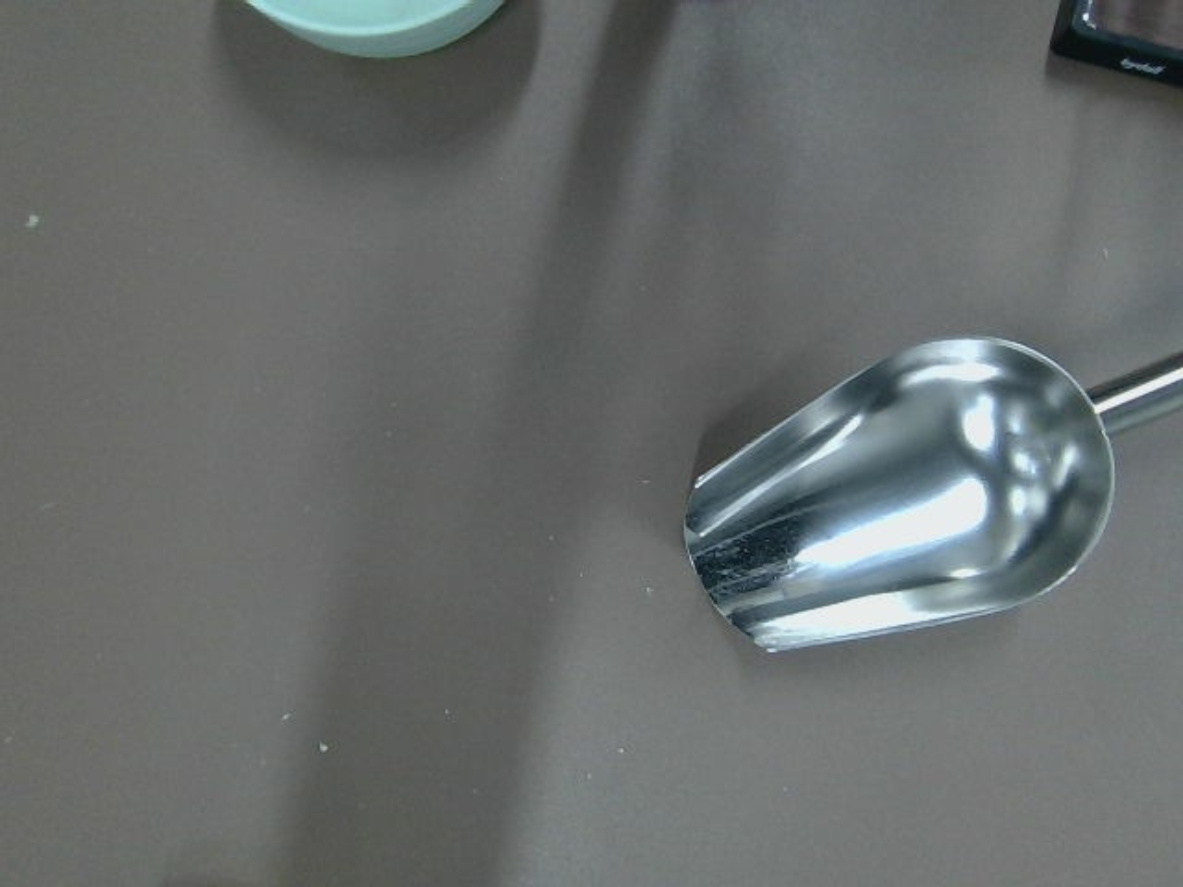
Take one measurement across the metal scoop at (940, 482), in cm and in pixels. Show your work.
Physical size ~ 15.1 cm
Opposite edges: (685, 531), (1112, 450)
Size in pixels = sqrt((1112 - 685)**2 + (531 - 450)**2) = 435 px
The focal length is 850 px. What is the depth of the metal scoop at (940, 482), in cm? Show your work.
Depth = focal length * physical size / size in pixels = 850 * 15.1 / 435 = 29.5 cm
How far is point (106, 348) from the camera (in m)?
0.351
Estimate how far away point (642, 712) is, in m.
0.339
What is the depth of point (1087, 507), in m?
0.297
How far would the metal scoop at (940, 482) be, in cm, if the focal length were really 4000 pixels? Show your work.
Depth = focal length * physical size / size in pixels = 4000 * 15.1 / 435 = 138.9 cm
